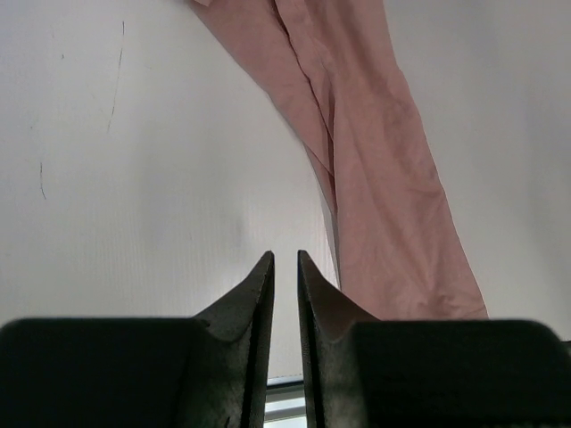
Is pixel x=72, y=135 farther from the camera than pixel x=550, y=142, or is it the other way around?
pixel x=550, y=142
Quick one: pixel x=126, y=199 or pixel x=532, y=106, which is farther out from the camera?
pixel x=532, y=106
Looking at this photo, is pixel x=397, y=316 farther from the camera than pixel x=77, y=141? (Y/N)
Y
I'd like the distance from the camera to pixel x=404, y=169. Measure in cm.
34
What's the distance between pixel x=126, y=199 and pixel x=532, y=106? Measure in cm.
43
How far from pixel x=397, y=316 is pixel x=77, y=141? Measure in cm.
33
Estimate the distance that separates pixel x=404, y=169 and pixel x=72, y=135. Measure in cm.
30
